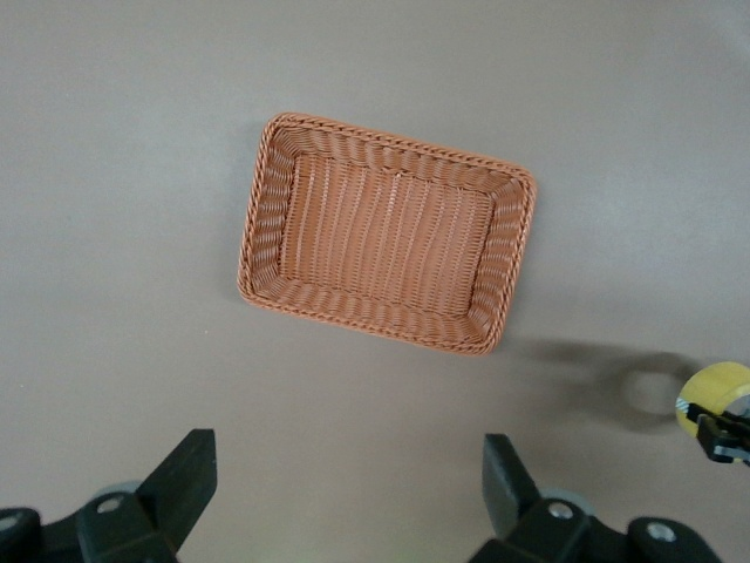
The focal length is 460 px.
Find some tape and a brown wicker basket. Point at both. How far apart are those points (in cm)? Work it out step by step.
Tape: at (714, 393), depth ~ 49.4 cm
Brown wicker basket: at (265, 223), depth ~ 58.4 cm
Offset across the image ~ 55.1 cm
Depth offset = 58.4 - 49.4 = 9.0 cm
Straight-line distance = sqrt(offset across the image**2 + depth offset**2) = sqrt(55.1**2 + 9.0**2) = 55.8 cm
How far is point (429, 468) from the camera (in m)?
0.671
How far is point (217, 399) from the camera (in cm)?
66.4
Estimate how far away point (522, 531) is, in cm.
9.6
